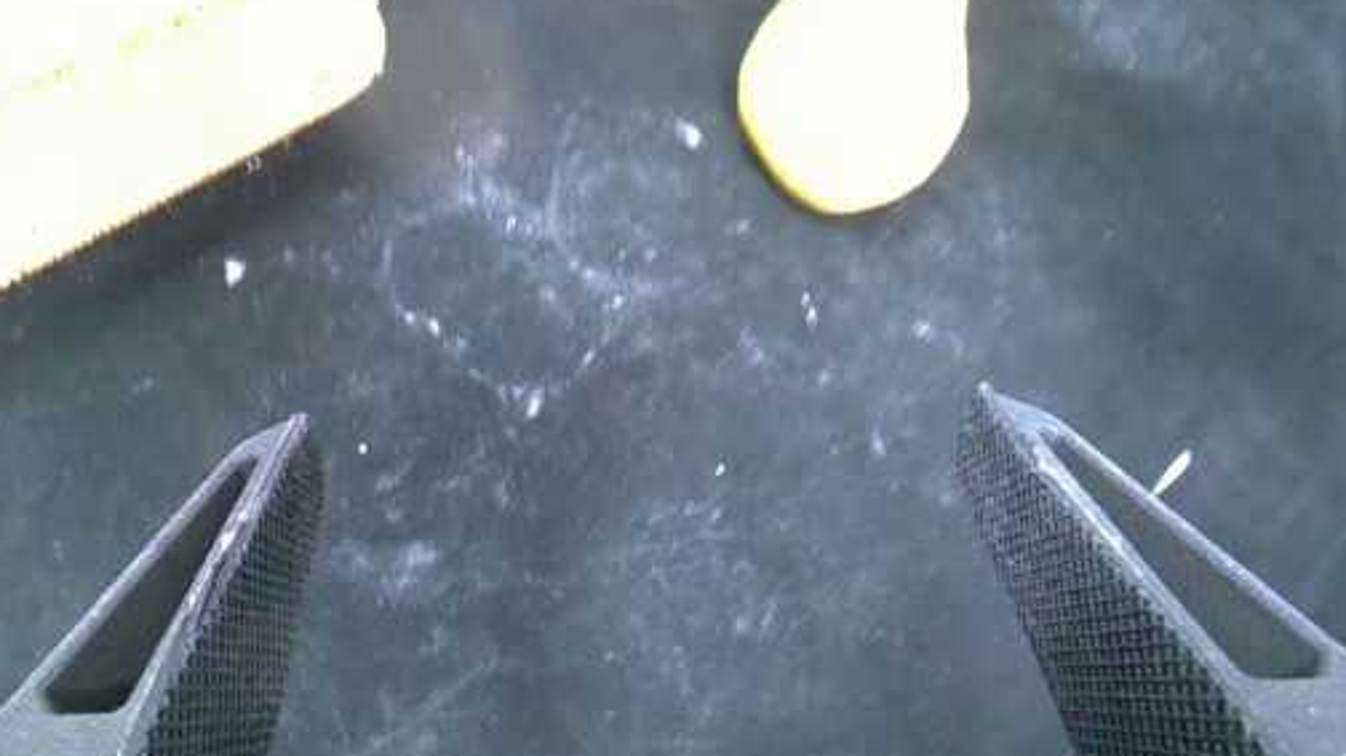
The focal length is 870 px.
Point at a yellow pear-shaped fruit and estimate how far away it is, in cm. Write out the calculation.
Position in the image: (850, 86)
Edge pixels: (738, 98), (968, 98)
Size in the image = 968 − 738 = 230 px
Actual size ≈ 7.1 cm
Distance = focal length × actual size ÷ size in the image = 870 × 7.1 ÷ 230 = 26.9 cm
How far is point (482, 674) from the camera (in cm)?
22.5
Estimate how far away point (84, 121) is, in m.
0.200
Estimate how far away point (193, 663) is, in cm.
8.3
